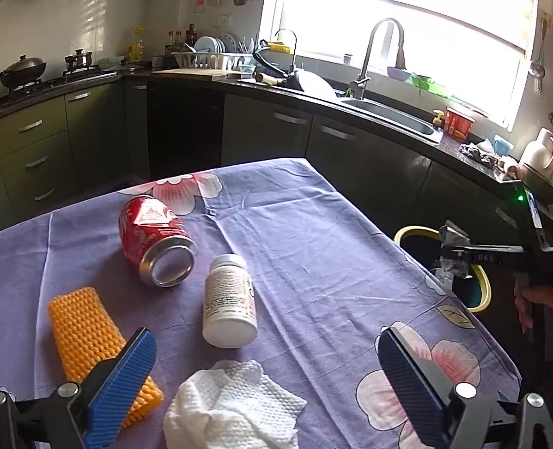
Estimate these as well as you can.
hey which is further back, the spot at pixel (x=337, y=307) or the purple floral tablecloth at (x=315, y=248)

purple floral tablecloth at (x=315, y=248)

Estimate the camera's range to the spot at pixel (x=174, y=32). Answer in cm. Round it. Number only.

156

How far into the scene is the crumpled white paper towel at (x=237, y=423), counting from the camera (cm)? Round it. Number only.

16

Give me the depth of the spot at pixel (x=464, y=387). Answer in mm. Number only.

62

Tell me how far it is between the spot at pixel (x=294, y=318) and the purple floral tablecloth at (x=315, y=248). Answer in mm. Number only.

123

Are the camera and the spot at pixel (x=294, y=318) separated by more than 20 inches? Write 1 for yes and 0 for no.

0

